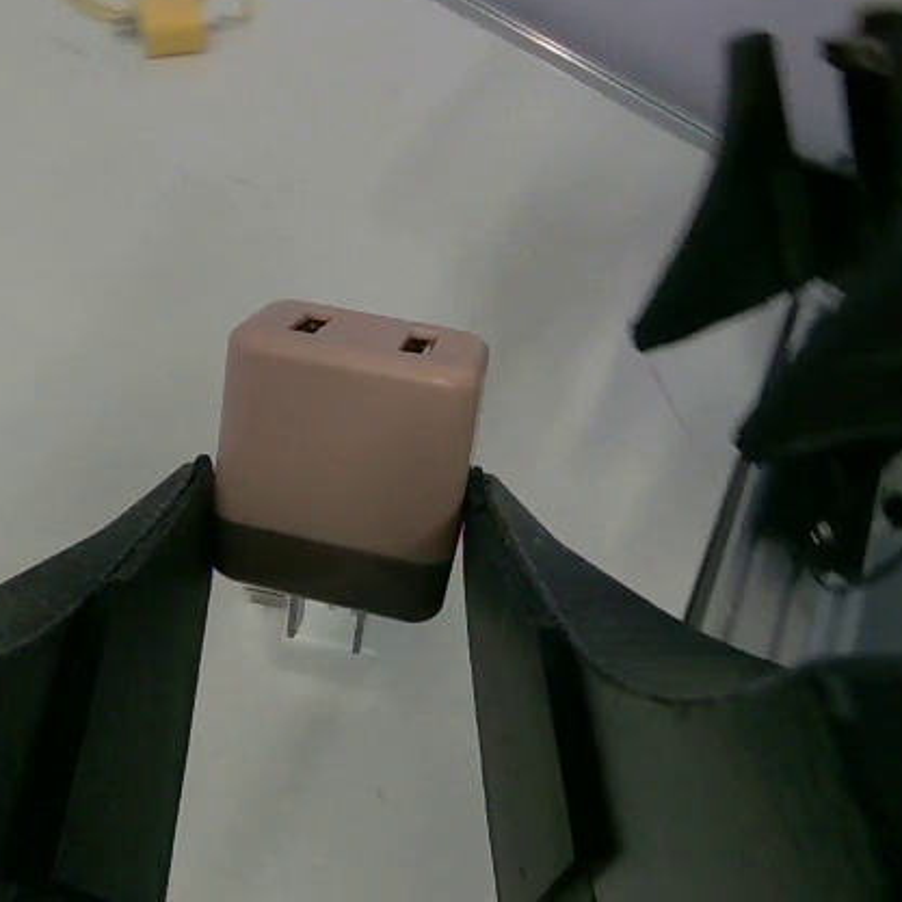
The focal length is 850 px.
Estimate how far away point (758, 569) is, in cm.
51.0
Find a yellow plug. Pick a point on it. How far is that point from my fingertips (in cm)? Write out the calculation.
Where the fingertips would meet: at (343, 489), depth ≈ 14.9 cm
Yellow plug: at (171, 20), depth ≈ 58.4 cm
Forward = object depth − fingertip depth = 58.4 − 14.9 = 43.5 cm
Right of the fingertips ≈ -13.7 cm
Down from the fingertips ≈ -27.3 cm
Distance = √(forward² + right² + down²) = √(43.5² + (-13.7)² + (-27.3)²) = 53.2 cm
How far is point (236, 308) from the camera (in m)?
0.516
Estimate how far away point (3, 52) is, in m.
0.570
